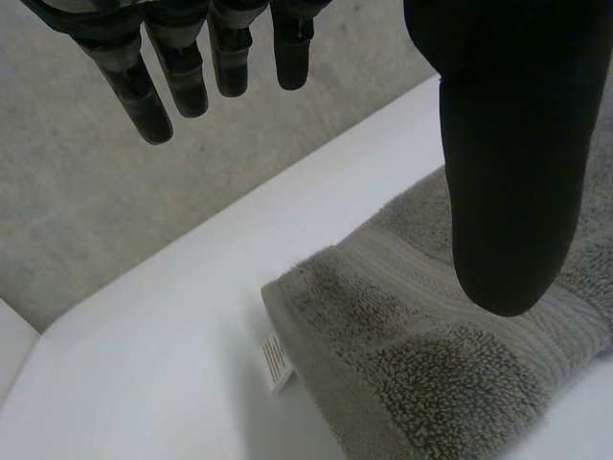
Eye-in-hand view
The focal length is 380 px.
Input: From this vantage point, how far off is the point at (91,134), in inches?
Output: 20.9
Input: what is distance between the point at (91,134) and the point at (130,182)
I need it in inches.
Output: 3.3
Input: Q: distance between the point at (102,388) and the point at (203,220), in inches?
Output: 12.5
